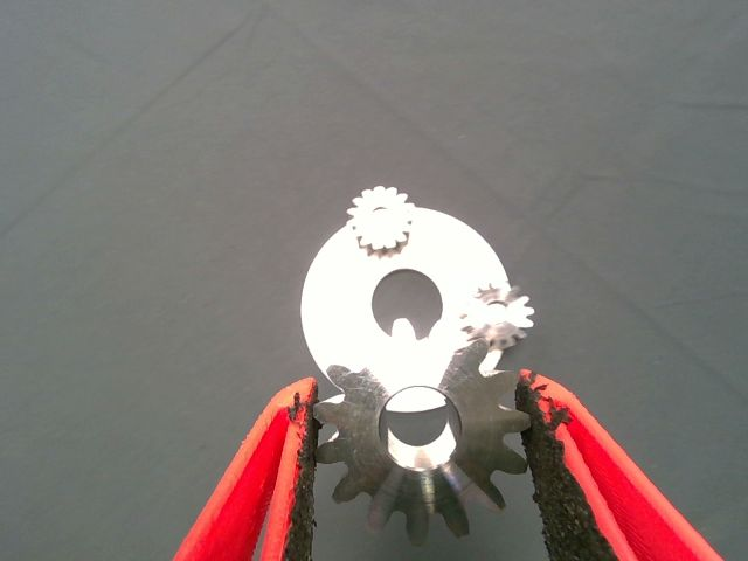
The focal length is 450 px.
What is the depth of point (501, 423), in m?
0.085
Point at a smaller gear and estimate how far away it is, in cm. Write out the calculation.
Location: (380, 213)
Edge pixels: (372, 252), (385, 188)
Apparent span = sqrt((385 - 372)**2 + (252 - 188)**2) = 65 px
True span ~ 4.4 cm
Depth = focal length * true span / apparent span = 450 * 4.4 / 65 = 30.5 cm
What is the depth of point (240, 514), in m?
0.066
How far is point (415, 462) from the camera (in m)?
0.083
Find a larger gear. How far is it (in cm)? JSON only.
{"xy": [433, 485], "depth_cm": 8.1}
